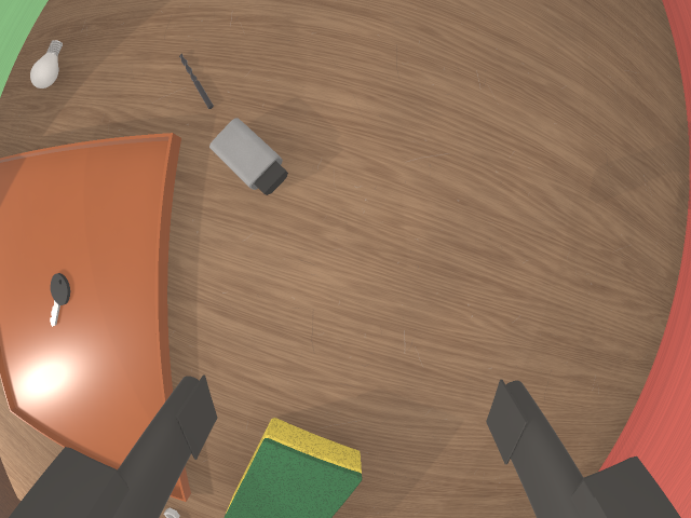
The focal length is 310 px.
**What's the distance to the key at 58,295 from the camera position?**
17.2 cm

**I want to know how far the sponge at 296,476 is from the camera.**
15.6 cm

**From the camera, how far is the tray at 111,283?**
17.5 cm

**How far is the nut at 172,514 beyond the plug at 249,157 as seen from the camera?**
3.0 cm

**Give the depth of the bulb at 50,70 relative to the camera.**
14.7 cm

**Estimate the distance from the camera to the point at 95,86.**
16.7 cm

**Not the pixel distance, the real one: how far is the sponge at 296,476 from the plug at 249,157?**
18.8 cm

